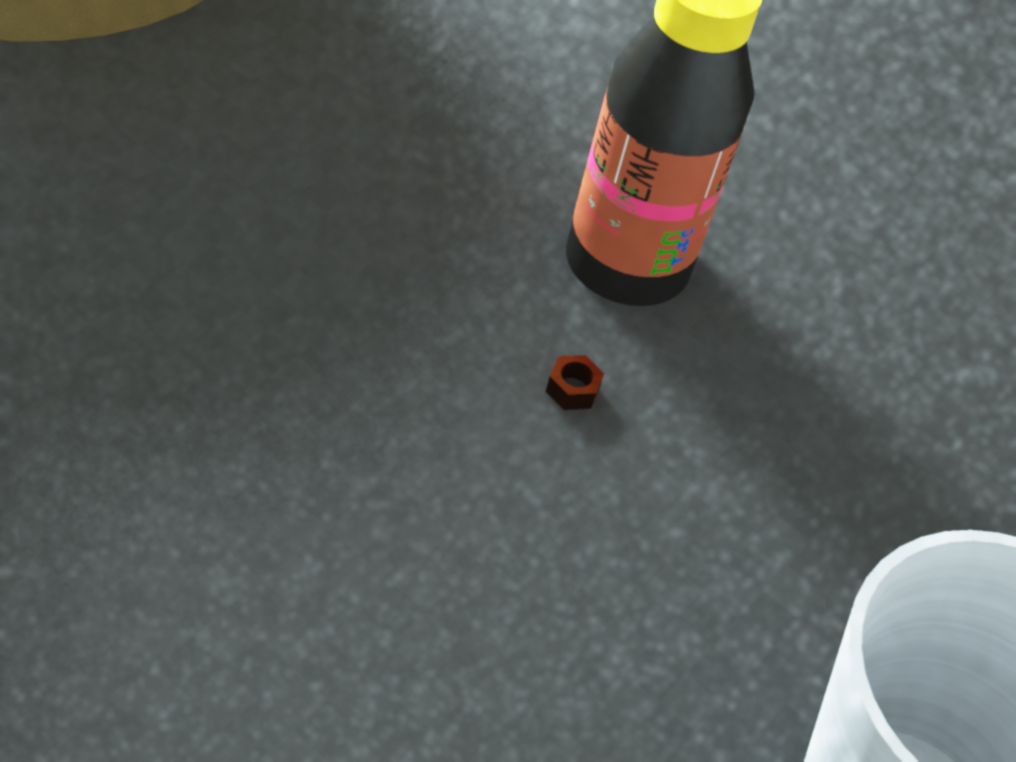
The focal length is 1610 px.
**Estimate the distance from the camera to the bottle at [663, 150].**
roughly 0.501 m

**What's the distance from my viewpoint to the surface at [919, 664]?**
roughly 0.439 m

**Can you tell me which is farther away, the surface at [371, 534] or the surface at [87, 1]?**
the surface at [87, 1]

**Give me the depth of the nut at [578, 372].**
roughly 0.528 m

**The surface at [737, 105] — depth?**
roughly 0.496 m

**Depth estimate for the surface at [340, 436], please.**
roughly 0.500 m

**What's the camera depth reading for the surface at [701, 390]?**
roughly 0.536 m

